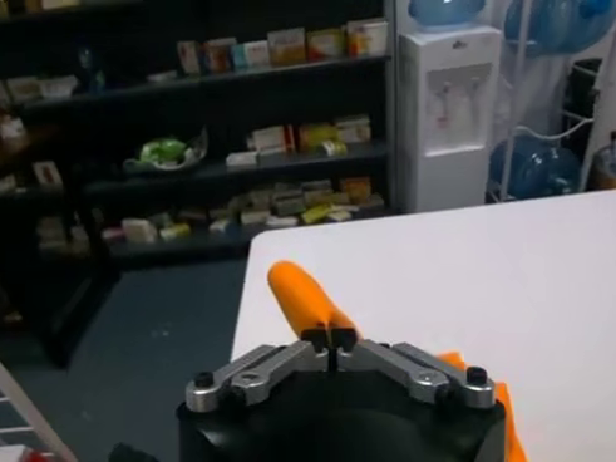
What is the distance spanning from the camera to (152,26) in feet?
5.618

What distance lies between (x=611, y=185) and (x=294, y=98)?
1484mm

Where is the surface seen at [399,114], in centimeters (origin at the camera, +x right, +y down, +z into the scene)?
(38.9, -49.2, 175.2)

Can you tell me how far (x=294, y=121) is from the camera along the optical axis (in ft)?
6.325

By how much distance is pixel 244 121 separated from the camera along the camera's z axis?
192.3 cm

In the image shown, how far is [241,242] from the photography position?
6.370 ft

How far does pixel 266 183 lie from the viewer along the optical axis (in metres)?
2.036

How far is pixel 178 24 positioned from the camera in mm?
1714

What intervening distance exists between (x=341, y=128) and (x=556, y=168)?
92.9cm

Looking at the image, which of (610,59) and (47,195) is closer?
(610,59)

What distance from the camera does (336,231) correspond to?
65.3 cm

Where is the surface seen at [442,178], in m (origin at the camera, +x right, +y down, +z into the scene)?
(0.554, -0.214, 1.702)

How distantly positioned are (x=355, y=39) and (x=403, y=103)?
0.321 meters

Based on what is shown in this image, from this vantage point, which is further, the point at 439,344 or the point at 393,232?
the point at 393,232

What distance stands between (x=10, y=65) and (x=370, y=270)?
1985mm

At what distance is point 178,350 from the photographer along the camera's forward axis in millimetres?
1584

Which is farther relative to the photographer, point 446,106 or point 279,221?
point 279,221

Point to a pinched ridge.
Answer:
(302, 301)
